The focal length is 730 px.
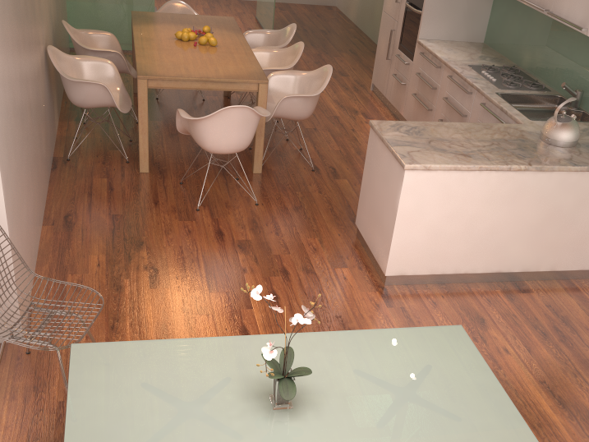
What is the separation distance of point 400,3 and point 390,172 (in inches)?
146

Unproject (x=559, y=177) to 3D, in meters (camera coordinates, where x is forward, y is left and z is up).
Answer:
(4.76, -1.74, 0.28)

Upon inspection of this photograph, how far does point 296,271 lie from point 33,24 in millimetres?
2508

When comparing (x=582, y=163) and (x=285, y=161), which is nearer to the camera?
(x=582, y=163)

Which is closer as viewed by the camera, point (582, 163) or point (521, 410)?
point (521, 410)

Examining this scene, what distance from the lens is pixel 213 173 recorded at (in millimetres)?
6247

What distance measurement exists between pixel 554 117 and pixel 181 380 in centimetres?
329

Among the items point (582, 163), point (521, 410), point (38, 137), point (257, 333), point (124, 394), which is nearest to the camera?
point (124, 394)

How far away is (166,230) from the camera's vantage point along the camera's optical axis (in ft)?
17.4

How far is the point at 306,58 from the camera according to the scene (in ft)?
31.8

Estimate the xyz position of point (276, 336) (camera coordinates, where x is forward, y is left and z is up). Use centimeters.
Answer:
(335, 8, -54)

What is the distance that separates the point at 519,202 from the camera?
15.7 feet

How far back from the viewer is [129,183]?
592 centimetres

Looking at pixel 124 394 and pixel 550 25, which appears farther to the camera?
pixel 550 25

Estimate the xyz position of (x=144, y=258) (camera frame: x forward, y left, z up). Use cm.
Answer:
(493, 101, -26)

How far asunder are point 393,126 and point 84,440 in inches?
124

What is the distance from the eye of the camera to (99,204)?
5558 millimetres

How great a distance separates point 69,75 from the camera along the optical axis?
20.5 ft

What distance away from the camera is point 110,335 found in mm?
4141

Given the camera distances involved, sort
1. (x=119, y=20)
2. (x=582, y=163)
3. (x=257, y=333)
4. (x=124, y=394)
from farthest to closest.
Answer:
(x=119, y=20) > (x=582, y=163) > (x=257, y=333) > (x=124, y=394)

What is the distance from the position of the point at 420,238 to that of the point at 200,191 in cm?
199

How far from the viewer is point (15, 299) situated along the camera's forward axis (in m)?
3.59

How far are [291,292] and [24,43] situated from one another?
228cm
